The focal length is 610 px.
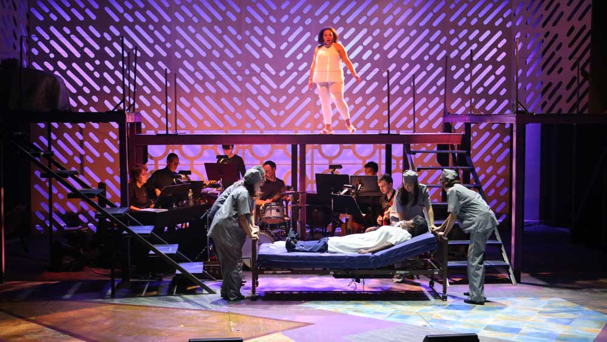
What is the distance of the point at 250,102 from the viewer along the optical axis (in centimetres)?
1153

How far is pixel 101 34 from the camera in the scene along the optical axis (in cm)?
1118

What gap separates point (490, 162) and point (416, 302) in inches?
226

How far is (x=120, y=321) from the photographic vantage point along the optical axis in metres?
5.90

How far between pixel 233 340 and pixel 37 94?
6088 mm

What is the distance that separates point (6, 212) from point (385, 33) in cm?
728

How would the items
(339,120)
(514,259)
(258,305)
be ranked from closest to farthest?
(258,305) < (514,259) < (339,120)

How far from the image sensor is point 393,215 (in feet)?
24.6

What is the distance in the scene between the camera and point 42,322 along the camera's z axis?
589cm

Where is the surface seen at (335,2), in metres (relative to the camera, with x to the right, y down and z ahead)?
(0.61, -3.16, 11.45)

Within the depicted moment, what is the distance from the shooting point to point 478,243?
6.71 m

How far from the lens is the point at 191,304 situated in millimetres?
6562

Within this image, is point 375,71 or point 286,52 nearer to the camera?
point 375,71

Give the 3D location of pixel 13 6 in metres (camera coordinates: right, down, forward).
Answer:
(-5.11, -2.89, 10.77)

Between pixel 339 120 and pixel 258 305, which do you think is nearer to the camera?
pixel 258 305

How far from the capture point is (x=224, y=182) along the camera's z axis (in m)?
9.21

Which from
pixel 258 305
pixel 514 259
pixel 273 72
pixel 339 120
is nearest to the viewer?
pixel 258 305

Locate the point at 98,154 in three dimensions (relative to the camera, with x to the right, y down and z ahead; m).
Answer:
(-3.82, -0.31, 11.39)

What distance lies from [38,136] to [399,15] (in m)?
7.06

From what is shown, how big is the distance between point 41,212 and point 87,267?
139 inches

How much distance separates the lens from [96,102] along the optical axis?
11.3m

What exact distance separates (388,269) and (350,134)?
3.02 meters

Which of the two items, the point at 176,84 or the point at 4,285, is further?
the point at 176,84
